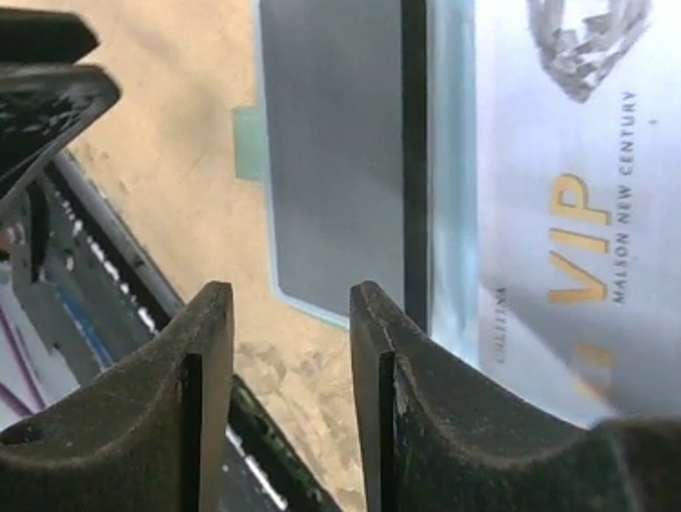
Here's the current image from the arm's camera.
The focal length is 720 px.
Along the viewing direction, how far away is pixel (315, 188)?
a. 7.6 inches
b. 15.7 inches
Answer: a
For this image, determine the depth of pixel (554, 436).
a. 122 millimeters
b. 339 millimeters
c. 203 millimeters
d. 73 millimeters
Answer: d
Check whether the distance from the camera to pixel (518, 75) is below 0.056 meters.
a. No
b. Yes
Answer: a
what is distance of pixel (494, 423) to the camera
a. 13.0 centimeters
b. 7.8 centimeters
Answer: b
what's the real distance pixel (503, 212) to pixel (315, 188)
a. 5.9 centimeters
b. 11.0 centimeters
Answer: a
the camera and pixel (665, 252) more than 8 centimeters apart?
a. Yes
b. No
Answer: a
